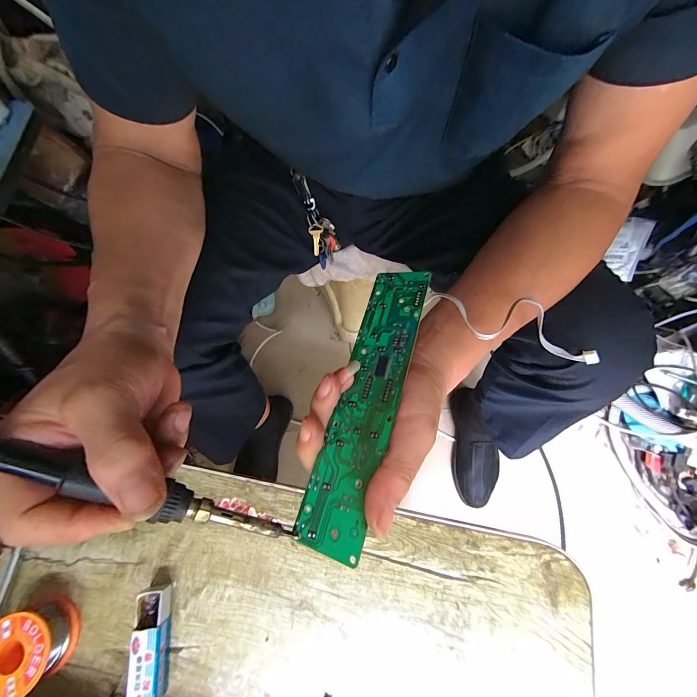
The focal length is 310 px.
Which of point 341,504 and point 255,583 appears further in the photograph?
point 255,583

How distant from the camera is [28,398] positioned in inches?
6.55

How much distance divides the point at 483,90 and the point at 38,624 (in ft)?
1.73

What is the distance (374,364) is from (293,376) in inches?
23.95

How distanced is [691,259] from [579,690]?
0.87 meters

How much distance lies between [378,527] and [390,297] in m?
0.16

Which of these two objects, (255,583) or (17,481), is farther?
(255,583)

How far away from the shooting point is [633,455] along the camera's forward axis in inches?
28.48

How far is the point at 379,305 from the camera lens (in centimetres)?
25.4

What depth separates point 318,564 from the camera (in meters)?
0.27

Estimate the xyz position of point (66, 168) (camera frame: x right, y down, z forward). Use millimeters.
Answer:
(-618, -394, 684)

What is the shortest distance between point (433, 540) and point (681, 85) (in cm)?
38.1

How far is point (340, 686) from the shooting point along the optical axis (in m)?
0.24

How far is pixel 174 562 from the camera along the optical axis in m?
0.27

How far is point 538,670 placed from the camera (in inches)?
9.60

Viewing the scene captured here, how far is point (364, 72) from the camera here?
0.761 feet

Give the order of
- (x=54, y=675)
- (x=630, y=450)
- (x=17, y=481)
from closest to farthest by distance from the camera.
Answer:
1. (x=17, y=481)
2. (x=54, y=675)
3. (x=630, y=450)

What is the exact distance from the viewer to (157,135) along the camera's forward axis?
28.7 cm

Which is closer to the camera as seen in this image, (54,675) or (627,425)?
(54,675)

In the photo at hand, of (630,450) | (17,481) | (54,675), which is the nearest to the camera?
(17,481)

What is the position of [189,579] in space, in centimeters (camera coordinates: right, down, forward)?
(-13.6, 19.7, 26.6)

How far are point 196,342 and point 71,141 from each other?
2.524 feet

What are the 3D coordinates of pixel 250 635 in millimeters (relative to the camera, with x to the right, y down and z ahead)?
(-80, 233, 254)
